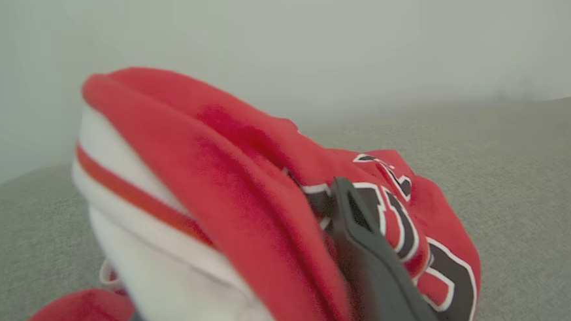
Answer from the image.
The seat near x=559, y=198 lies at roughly 8.7 inches from the camera.
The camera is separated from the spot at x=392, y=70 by 17.6 inches.
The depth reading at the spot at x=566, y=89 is 24.5 inches.
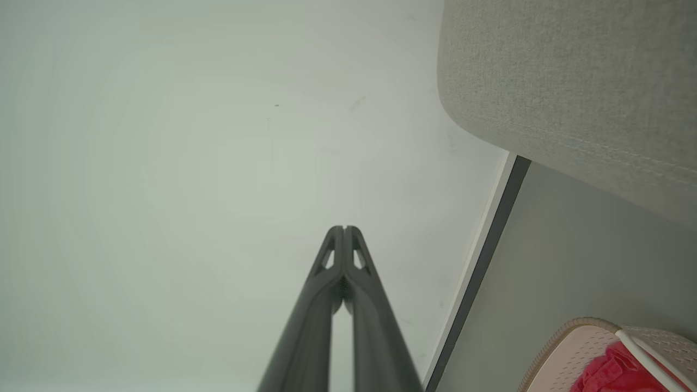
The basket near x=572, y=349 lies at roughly 14.1 inches from the camera.
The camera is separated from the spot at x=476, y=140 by 23.4 inches.
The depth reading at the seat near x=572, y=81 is 6.7 inches.
